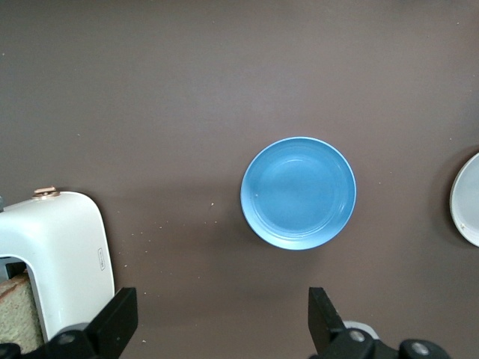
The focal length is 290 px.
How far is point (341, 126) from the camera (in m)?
0.503
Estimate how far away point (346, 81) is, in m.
0.492
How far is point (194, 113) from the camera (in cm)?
49.3
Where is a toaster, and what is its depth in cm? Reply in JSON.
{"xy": [60, 250], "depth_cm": 38.4}
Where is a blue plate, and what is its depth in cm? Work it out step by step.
Position in the image: (299, 193)
Edge pixels: (240, 193), (356, 193)
Span in the image = 356 − 240 = 116 px
Real span ≈ 19.9 cm
Depth = focal length × real span ÷ span in the image = 290 × 19.9 ÷ 116 = 49.8 cm
